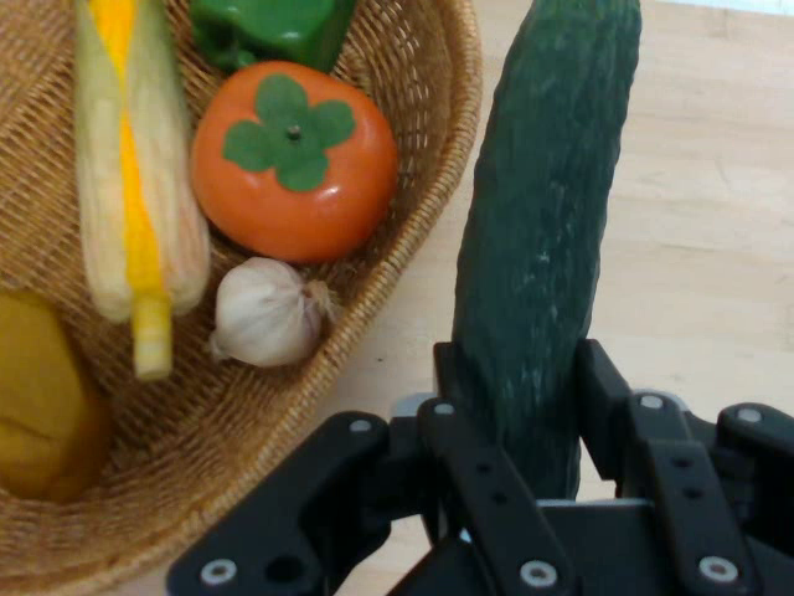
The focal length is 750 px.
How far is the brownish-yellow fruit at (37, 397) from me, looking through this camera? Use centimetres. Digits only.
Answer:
30.9
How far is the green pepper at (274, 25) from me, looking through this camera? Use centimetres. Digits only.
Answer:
33.1
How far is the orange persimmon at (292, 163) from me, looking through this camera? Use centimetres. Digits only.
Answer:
30.8
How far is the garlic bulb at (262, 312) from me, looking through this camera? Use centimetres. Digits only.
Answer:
31.1
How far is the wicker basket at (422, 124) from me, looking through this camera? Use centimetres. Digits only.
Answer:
36.9
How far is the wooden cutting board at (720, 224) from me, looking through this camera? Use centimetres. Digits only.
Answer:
38.7
